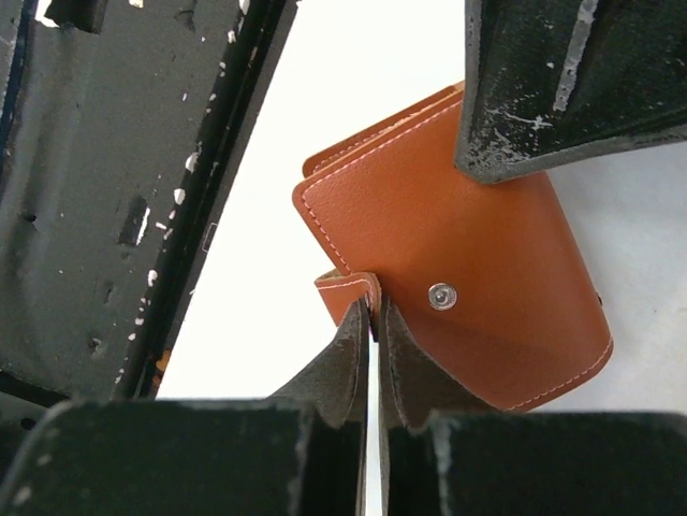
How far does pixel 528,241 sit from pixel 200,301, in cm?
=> 12.1
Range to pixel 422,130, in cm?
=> 13.1
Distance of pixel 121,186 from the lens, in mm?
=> 166
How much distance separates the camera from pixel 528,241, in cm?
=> 13.7
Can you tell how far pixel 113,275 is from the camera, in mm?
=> 177
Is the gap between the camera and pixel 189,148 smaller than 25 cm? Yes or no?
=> Yes
